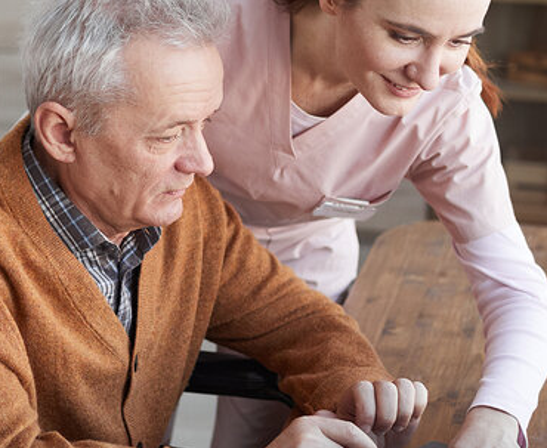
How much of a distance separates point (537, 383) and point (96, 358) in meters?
0.49

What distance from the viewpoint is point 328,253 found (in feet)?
6.04

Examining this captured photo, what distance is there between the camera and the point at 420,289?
1.74 meters

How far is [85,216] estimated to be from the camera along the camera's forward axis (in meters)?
1.31

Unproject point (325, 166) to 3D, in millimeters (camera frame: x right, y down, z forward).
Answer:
(69, -76, 1623)

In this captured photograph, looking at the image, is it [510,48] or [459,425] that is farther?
[510,48]

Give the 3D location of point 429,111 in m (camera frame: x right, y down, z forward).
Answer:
(0.20, -0.14, 1.54)

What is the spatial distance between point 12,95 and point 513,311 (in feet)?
10.1

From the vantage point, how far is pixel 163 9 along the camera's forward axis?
1.25m

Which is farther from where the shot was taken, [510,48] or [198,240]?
[510,48]

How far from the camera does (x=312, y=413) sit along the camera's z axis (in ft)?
4.62

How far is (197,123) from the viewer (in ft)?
4.20

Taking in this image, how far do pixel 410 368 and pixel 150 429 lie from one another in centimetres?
32

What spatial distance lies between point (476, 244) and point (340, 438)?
46cm

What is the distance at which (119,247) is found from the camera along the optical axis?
136 centimetres

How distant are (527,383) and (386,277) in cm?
47

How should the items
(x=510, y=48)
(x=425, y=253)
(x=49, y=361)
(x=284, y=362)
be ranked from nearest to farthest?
(x=49, y=361) < (x=284, y=362) < (x=425, y=253) < (x=510, y=48)

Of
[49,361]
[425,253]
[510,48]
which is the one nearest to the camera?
[49,361]

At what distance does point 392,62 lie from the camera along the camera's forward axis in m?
1.37

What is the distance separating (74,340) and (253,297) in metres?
0.30

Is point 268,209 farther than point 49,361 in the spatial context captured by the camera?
Yes

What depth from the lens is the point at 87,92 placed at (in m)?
1.24

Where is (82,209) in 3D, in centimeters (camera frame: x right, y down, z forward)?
(-21, -2, 132)
